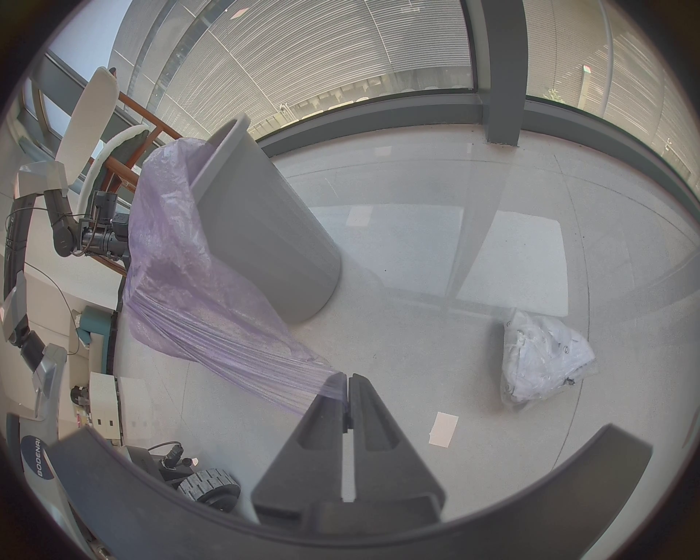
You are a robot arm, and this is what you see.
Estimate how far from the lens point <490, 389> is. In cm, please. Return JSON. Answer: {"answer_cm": 17.3}
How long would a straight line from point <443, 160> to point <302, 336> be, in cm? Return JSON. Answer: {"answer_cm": 41.8}
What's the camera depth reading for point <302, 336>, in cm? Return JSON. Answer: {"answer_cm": 30.3}
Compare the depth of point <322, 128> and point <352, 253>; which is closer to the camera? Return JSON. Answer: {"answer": "point <352, 253>"}
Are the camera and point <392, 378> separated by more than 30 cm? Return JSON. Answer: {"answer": false}
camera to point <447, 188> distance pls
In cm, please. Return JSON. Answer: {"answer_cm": 28.8}
